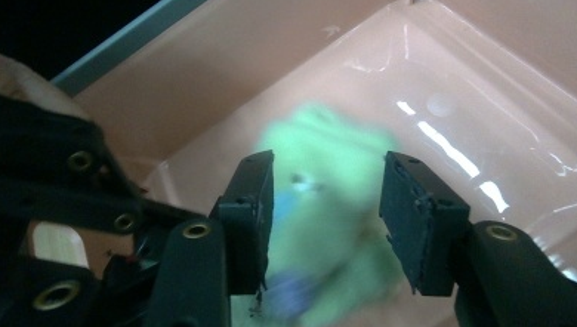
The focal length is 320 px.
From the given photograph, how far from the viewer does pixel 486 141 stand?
0.171 metres

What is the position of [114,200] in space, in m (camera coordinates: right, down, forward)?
(-0.050, 0.011, 0.094)

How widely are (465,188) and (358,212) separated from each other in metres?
0.057

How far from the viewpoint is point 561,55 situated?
15.8 cm

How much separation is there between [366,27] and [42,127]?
0.662ft

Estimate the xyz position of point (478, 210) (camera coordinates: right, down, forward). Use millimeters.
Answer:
(96, 24, 159)

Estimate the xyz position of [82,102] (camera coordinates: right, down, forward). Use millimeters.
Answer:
(-107, -32, 169)

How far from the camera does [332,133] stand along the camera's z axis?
19.6 centimetres

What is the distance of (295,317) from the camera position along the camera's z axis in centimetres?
16.1

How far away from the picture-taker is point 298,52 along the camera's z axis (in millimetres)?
214

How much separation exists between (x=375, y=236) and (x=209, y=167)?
0.115m

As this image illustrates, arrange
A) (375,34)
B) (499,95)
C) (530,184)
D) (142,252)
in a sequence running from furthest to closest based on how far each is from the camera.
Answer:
(375,34), (499,95), (530,184), (142,252)

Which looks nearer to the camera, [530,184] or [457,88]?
[530,184]

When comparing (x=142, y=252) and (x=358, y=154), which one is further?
(x=358, y=154)

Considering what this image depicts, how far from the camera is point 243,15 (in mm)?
175

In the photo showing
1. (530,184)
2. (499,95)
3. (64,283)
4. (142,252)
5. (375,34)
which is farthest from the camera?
(375,34)

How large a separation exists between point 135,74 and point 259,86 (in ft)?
0.255

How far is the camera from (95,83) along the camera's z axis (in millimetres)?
166

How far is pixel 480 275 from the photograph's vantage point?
2.38 inches

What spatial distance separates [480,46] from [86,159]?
21.1 cm

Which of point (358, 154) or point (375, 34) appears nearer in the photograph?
point (358, 154)

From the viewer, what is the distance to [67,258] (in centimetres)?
15.9

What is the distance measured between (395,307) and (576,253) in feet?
0.278
